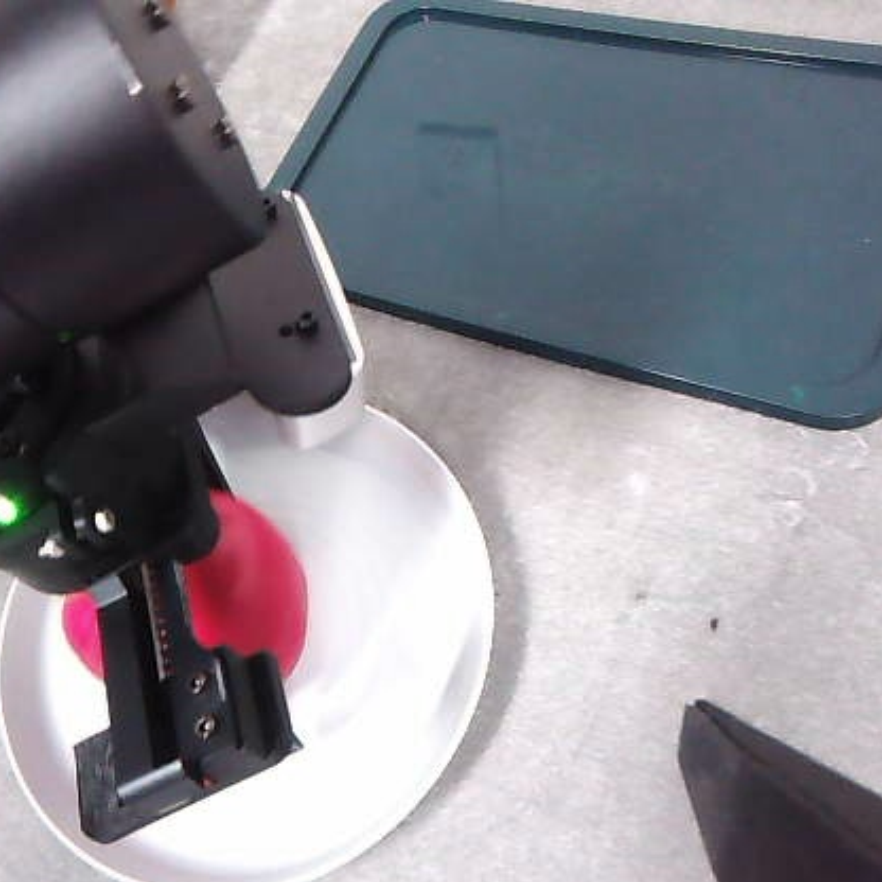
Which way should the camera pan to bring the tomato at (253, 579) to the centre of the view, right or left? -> left
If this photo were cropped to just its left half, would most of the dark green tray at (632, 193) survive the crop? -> no
